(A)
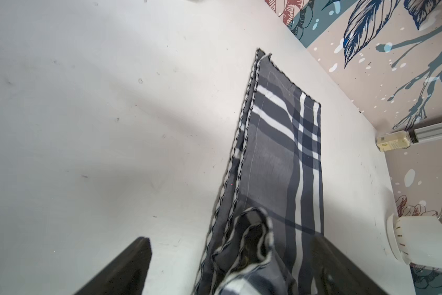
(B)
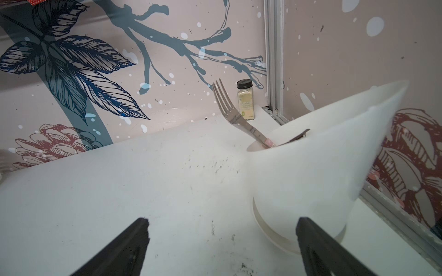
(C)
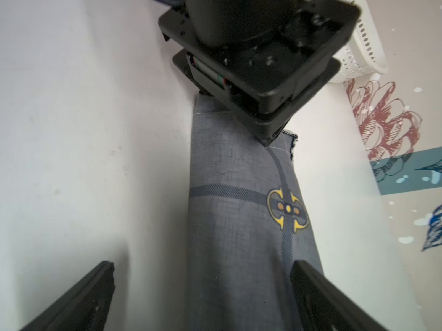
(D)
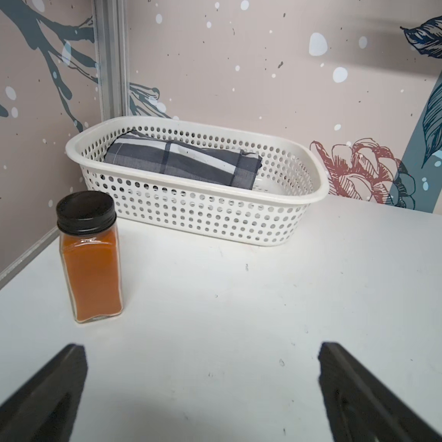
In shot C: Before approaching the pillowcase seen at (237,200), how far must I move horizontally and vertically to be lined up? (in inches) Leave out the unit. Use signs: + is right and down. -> 1.0, -0.4
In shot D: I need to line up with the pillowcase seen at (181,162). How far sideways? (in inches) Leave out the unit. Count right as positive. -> -1.4
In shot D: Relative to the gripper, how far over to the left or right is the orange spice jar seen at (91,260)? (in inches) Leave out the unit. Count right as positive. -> -3.5
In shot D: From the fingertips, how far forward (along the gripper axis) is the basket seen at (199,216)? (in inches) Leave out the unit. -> 9.0
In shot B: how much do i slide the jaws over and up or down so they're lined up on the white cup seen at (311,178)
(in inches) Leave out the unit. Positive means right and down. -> 2.8, -0.2
